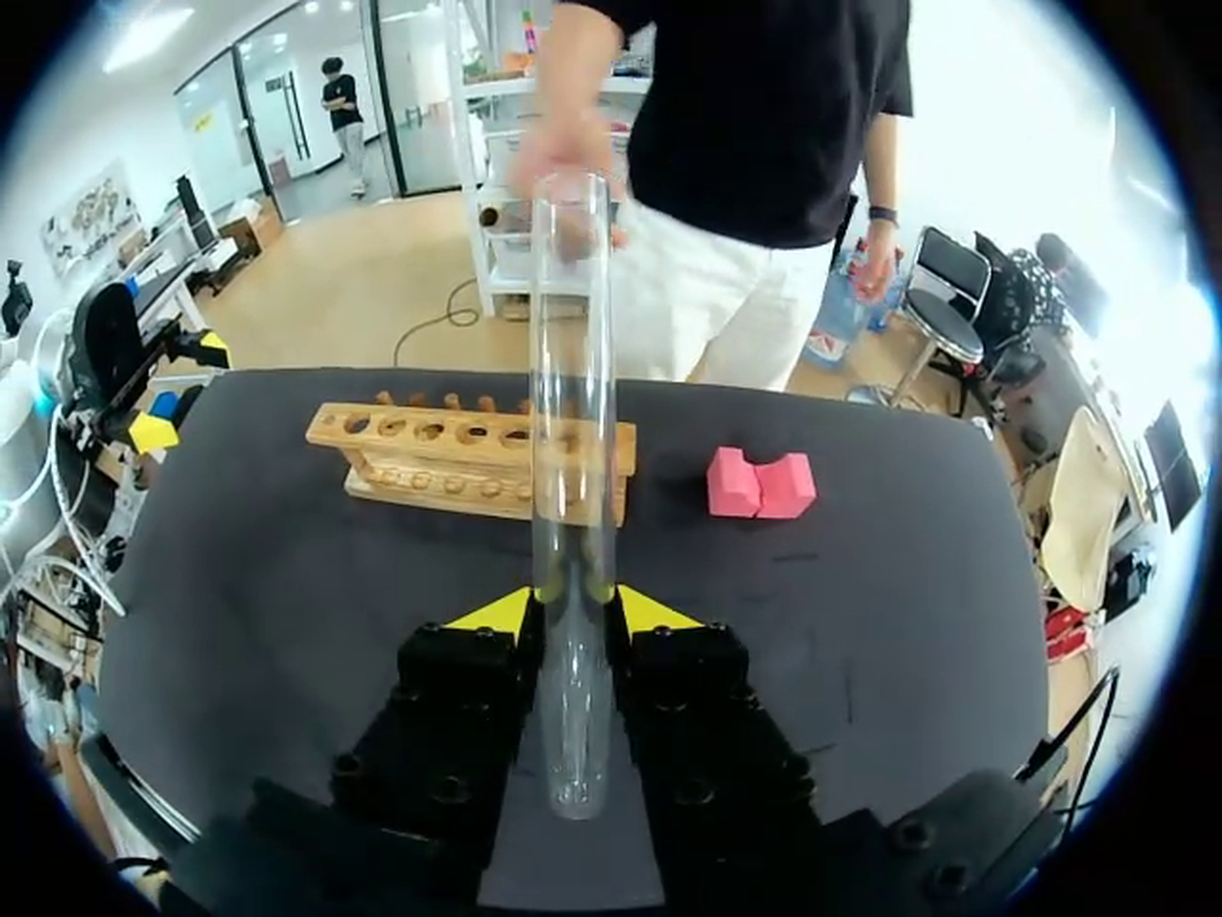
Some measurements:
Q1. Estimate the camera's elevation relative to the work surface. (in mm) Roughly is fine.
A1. The camera is 287mm above the work surface.

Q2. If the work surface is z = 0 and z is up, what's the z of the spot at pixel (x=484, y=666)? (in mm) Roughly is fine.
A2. Measured up from the work surface, the spot at pixel (x=484, y=666) is at 208mm.

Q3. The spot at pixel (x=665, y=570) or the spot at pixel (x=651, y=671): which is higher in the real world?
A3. The one that's higher is the spot at pixel (x=651, y=671).

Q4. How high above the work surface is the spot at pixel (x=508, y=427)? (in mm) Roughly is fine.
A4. Relative to the work surface, the height of the spot at pixel (x=508, y=427) is 83mm.

